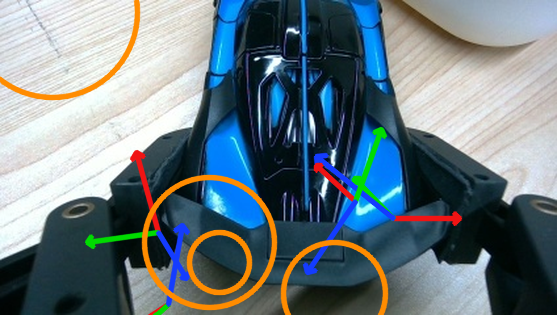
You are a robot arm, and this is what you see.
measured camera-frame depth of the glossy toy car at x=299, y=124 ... 0.082 metres
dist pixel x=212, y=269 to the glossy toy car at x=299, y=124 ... 0.056 metres
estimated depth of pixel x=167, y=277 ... 0.093 metres
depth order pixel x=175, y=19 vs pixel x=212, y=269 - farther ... pixel x=175, y=19
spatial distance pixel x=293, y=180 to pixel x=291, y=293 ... 0.040 metres
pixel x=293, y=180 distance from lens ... 0.078 metres
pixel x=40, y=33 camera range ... 0.137 metres
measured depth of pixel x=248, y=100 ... 0.085 metres
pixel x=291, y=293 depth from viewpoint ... 0.092 metres
